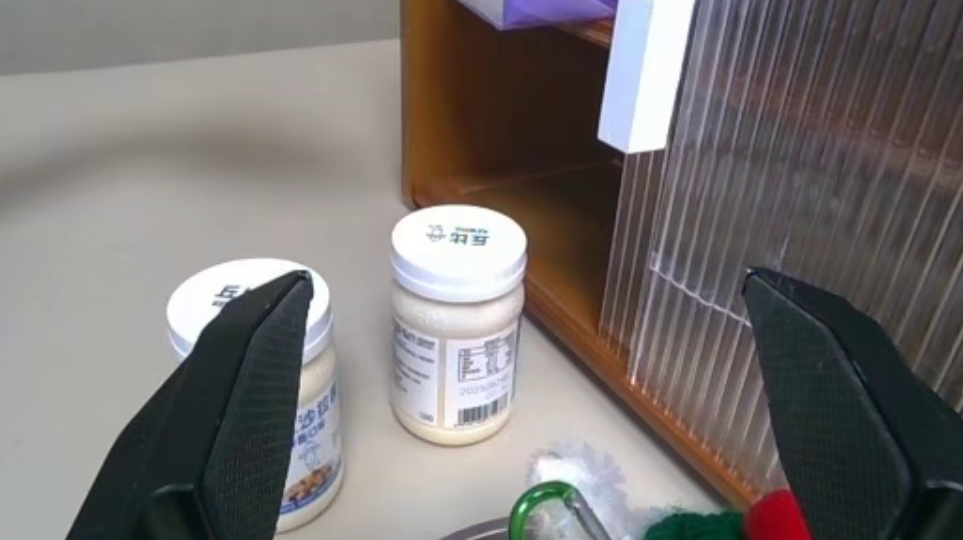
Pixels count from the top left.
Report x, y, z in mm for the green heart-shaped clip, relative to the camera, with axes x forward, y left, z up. [207, -20, -67]
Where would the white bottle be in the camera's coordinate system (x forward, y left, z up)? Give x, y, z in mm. [286, 4, -4]
